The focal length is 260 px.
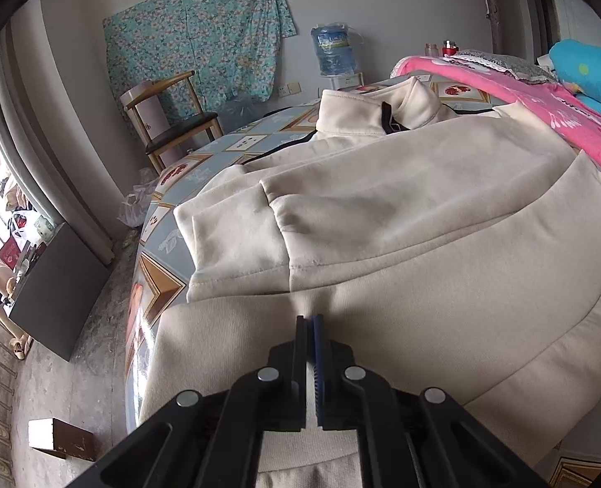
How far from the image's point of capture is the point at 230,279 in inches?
5.58

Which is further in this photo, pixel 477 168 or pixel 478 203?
pixel 477 168

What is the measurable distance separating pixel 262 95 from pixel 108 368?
1828 millimetres

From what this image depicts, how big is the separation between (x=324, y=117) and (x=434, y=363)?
0.983 feet

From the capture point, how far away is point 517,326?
0.287ft

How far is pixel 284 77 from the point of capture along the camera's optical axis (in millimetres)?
1588

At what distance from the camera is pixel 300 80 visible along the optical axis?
163.0 cm

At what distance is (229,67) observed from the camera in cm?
143.5

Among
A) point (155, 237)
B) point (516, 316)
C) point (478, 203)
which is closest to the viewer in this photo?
point (516, 316)

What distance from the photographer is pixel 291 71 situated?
1573 mm

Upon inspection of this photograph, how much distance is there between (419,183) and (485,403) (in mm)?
174

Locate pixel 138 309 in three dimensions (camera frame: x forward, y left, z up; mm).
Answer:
(195, 149, -58)

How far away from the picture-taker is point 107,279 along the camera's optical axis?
1067mm

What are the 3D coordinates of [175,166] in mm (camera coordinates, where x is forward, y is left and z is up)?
(446, 245, 155)

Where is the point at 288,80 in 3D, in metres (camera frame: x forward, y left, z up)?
(1.615, 0.093, 1.213)

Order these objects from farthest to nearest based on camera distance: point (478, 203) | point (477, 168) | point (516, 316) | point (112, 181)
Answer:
point (112, 181) > point (477, 168) > point (478, 203) > point (516, 316)

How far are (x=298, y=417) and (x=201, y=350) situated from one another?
70 mm

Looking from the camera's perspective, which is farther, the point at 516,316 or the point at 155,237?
the point at 155,237

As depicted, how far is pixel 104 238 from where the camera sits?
3.989 ft

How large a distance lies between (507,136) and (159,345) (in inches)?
15.17

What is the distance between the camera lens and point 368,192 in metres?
0.196

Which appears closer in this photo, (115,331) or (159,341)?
(159,341)

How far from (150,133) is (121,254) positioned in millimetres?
772
